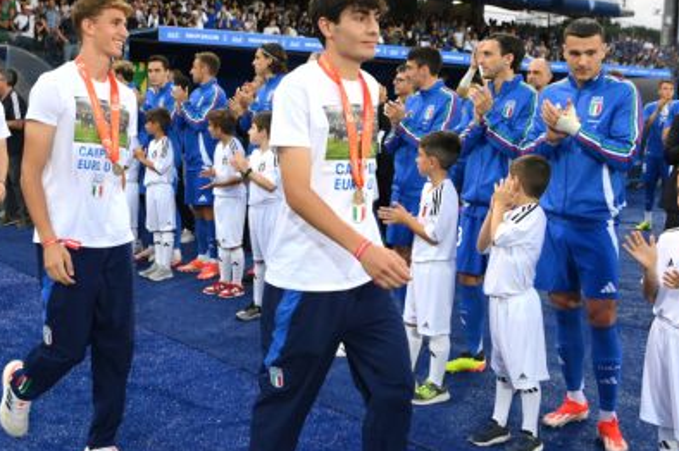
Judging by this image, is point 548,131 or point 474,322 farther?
point 474,322

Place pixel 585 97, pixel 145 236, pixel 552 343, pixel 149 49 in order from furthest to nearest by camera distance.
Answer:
pixel 149 49
pixel 145 236
pixel 552 343
pixel 585 97

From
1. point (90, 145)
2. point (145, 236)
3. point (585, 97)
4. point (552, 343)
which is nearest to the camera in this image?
point (90, 145)

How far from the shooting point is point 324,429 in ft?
14.7

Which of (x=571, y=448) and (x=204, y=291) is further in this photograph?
(x=204, y=291)

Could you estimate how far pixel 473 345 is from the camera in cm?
566

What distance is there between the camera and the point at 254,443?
3.16 m

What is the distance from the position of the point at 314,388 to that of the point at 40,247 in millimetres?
1546

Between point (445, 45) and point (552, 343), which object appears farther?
point (445, 45)

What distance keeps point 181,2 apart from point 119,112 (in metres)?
20.9

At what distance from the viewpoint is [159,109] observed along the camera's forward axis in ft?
28.0

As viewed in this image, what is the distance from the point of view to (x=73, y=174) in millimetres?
3673

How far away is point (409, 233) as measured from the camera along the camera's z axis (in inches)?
247

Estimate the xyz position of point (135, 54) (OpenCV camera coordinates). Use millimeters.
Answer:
(-4004, -3368, 15564)

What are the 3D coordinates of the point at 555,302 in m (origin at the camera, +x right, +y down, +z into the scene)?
(1.25, 0.44, 4.49)

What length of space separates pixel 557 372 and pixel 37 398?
346cm

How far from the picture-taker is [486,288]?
170 inches

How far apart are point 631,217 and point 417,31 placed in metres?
17.2

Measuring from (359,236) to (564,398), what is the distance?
2.90 m

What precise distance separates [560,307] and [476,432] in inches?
34.1

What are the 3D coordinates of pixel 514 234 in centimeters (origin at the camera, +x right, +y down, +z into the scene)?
(96, 5, 426)

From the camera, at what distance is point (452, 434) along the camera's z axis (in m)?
4.45

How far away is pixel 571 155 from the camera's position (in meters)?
4.30
